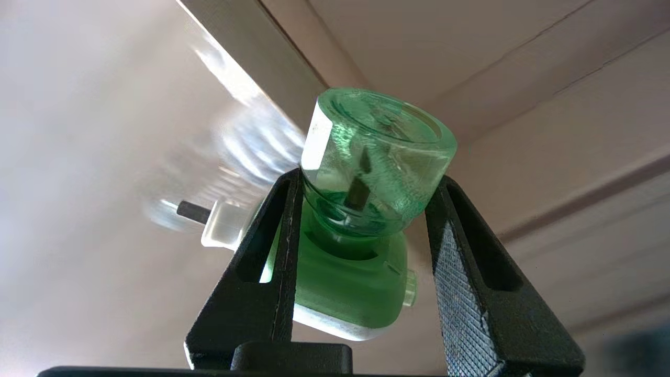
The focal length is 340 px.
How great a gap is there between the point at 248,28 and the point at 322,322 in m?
0.144

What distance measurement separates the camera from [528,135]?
0.309 m

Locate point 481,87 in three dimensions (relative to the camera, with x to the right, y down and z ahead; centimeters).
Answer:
(14.7, -10.8, 34.1)

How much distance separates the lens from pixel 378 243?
5.15 inches

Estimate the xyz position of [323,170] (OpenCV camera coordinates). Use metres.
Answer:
(-0.004, -0.008, 0.113)

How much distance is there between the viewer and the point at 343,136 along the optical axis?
10.4 centimetres

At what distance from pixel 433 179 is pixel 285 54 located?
0.373 feet

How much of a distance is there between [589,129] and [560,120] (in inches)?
1.13

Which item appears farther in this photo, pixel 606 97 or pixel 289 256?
pixel 606 97

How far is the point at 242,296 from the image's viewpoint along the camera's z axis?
0.083 m

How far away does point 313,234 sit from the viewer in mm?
126

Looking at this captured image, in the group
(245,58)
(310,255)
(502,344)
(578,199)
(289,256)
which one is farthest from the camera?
(578,199)

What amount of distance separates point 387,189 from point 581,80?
30.6 centimetres

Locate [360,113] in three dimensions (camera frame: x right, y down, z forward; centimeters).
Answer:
(0.8, -2.7, 11.4)

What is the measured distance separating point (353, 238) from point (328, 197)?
0.062 ft

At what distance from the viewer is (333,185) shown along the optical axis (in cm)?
11.2

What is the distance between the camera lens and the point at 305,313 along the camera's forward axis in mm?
125

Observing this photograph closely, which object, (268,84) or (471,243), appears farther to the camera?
(268,84)

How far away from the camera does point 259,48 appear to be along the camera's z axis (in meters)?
0.177

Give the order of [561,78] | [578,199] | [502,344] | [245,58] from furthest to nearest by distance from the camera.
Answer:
[561,78] → [578,199] → [245,58] → [502,344]

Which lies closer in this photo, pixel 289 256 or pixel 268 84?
pixel 289 256

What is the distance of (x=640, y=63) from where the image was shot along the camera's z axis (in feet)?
0.919

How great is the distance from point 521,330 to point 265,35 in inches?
6.56
